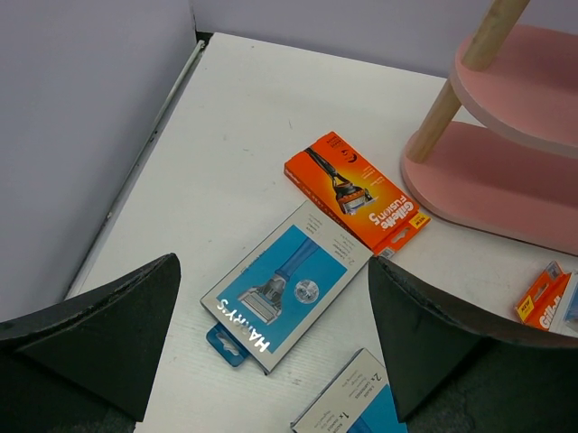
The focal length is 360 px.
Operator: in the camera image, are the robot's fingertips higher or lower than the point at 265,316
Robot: higher
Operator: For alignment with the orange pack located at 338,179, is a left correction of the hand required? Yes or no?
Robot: no
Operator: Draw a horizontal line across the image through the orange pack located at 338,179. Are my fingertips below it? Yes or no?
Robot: yes
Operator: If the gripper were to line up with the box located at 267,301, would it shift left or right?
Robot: left
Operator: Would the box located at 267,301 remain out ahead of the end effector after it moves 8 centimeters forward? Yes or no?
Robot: yes
